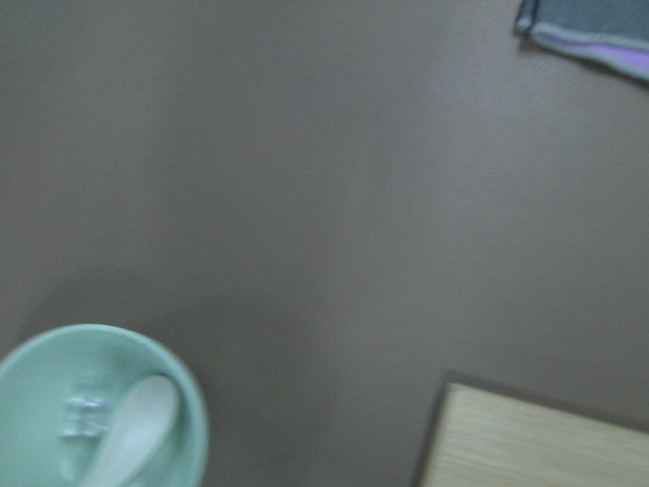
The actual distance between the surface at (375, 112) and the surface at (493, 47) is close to 9 centimeters.
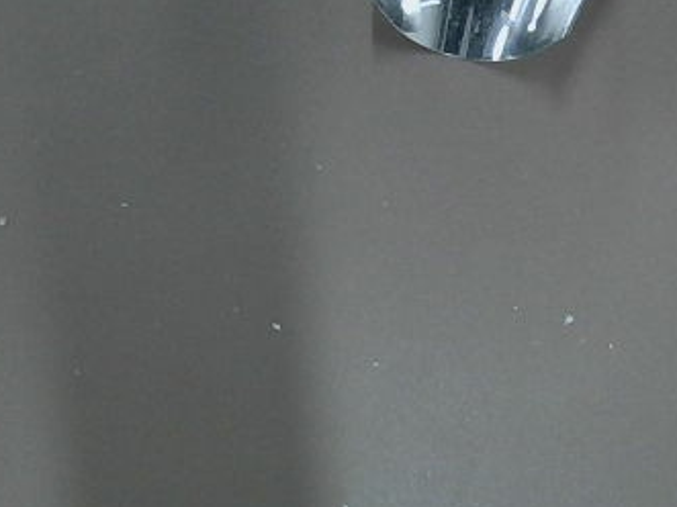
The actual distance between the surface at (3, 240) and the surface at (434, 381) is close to 16 centimeters.
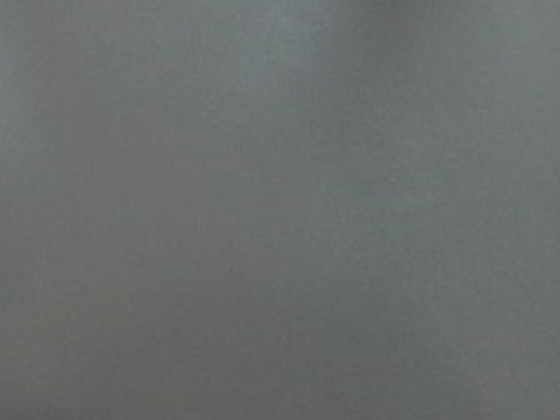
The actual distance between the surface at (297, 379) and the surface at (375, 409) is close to 3 centimeters.
